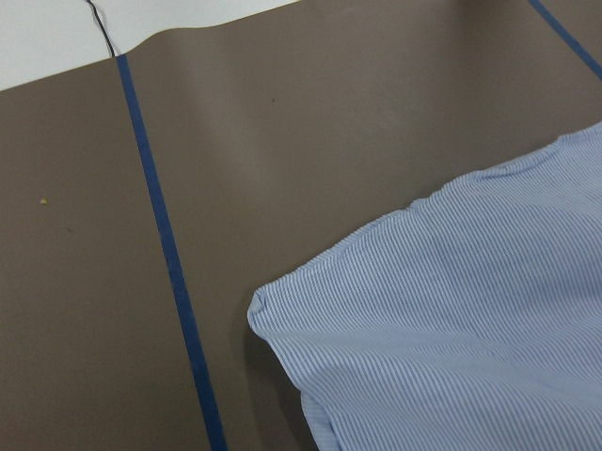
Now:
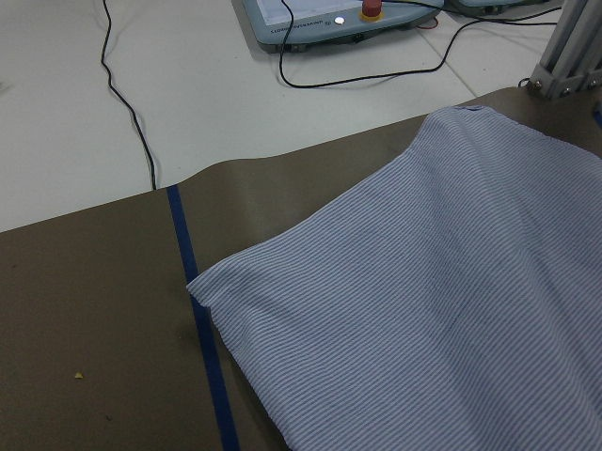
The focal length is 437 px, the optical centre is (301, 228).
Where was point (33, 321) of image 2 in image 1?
[3, 164]
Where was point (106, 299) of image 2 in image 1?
[65, 144]
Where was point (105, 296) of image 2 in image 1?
[64, 142]
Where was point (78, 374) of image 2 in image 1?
[43, 200]
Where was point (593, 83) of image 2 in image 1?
out of view
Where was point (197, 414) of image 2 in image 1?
[141, 225]
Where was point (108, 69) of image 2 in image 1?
out of view
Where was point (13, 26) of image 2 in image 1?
out of view
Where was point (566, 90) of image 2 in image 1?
out of view
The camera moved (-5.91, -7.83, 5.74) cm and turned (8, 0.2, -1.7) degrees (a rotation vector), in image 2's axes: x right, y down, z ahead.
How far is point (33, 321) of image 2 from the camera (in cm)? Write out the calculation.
In image 1: (3, 164)
Lens distortion: small
Without the rotation = (3, 164) rotated by (-8, -0.2, 1.7) degrees = (5, 217)
Shift in y = 217 - 321 = -104 px
Pixels from centre = 217 - 228 = -11 px
Depth = (focal length × move down - pixels from centre × move ahead) / shift = (437 × (-7.83) - (-11) × 5.74) / (-104) = (-3421.71 - (-63.14)) / (-104) = -3358.57 / (-104) = 32.3 cm
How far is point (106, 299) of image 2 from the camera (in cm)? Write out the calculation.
In image 1: (65, 144)
Lens distortion: small
Without the rotation = (65, 144) rotated by (-8, -0.2, 1.7) degrees = (69, 199)
Shift in y = 199 - 299 = -100 px
Pixels from centre = 199 - 228 = -29 px
Depth = (focal length × move down - pixels from centre × move ahead) / shift = (437 × (-7.83) - (-29) × 5.74) / (-100) = (-3421.71 - (-166.46)) / (-100) = -3255.25 / (-100) = 32.6 cm
